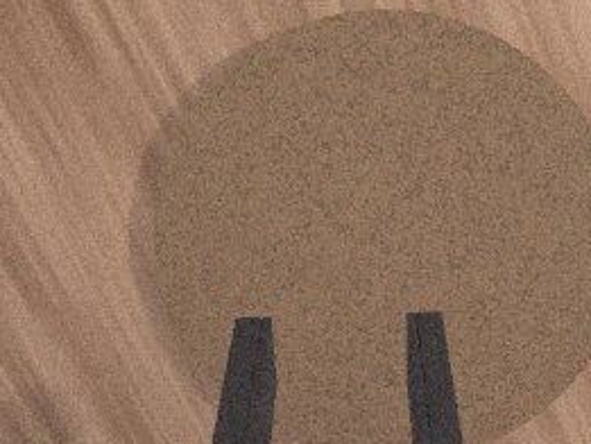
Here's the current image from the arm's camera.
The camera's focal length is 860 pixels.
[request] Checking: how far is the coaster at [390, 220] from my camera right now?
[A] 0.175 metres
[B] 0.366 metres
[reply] [A] 0.175 metres
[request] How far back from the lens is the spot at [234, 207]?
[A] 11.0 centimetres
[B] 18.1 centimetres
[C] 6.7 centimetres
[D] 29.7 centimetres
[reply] [B] 18.1 centimetres
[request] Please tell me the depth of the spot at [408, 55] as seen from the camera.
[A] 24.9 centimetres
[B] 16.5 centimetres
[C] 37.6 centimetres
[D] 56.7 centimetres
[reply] [B] 16.5 centimetres
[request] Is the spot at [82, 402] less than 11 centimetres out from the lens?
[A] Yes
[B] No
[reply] [B] No
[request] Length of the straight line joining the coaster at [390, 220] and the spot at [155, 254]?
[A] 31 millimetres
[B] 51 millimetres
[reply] [B] 51 millimetres
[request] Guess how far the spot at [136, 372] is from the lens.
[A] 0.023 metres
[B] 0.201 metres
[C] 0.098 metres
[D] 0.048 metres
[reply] [B] 0.201 metres
